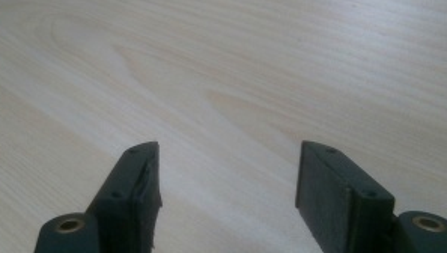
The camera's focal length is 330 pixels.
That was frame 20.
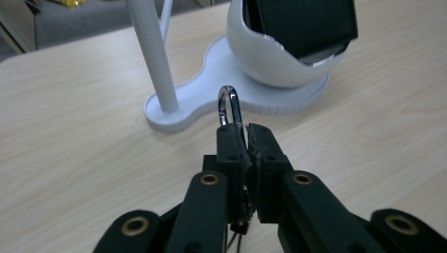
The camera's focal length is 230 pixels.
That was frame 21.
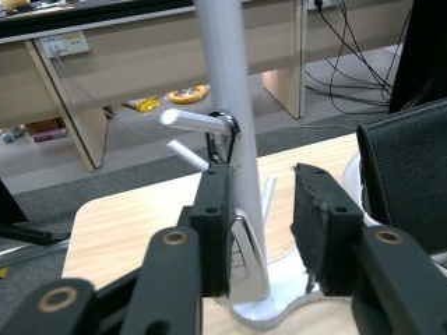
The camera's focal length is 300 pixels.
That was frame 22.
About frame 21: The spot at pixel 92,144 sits 9.6 inches from the camera.
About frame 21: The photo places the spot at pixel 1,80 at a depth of 11.9 inches.
